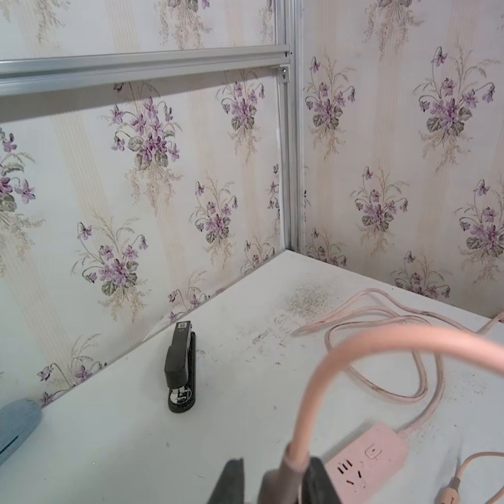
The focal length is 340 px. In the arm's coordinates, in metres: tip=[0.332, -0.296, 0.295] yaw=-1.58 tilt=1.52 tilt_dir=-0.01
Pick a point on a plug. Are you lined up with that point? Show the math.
Plug: at (278, 503)
Spot straight below the gripper: (275, 475)
Offset right in the picture ~ 0.001 m
Offset up in the picture ~ -0.006 m
Picture right, in the arm's axes = (cos(yaw), sin(yaw)) = (cos(-1.58), sin(-1.58)) = (-0.009, -1.000)
Picture up, in the arm's axes = (-sin(yaw), cos(yaw)) = (1.000, -0.009)
Move = offset right * picture right + offset up * picture up = 0.001 * (-0.009, -1.000) + (-0.006) * (1.000, -0.009) = (-0.006, -0.001) m
Goal = tip + move = (0.332, -0.296) + (-0.006, -0.001) = (0.326, -0.297) m
Length of the move = sqrt((-0.006)**2 + (-0.001)**2) = 0.006 m
Lined up (within 0.02 m)? 0.006 < 0.02, so yes
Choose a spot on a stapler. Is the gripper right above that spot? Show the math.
Stapler: at (180, 370)
Spot straight below the gripper: (275, 475)
Offset right in the picture ~ -0.139 m
Offset up in the picture ~ 0.279 m
Picture right, in the arm's axes = (cos(yaw), sin(yaw)) = (cos(-1.58), sin(-1.58)) = (-0.009, -1.000)
Picture up, in the arm's axes = (-sin(yaw), cos(yaw)) = (1.000, -0.009)
Move = offset right * picture right + offset up * picture up = -0.139 * (-0.009, -1.000) + 0.279 * (1.000, -0.009) = (0.280, 0.136) m
Goal = tip + move = (0.332, -0.296) + (0.280, 0.136) = (0.612, -0.160) m
Length of the move = sqrt(0.280**2 + 0.136**2) = 0.311 m
Lined up (within 0.02 m)? 0.311 >= 0.02, so no
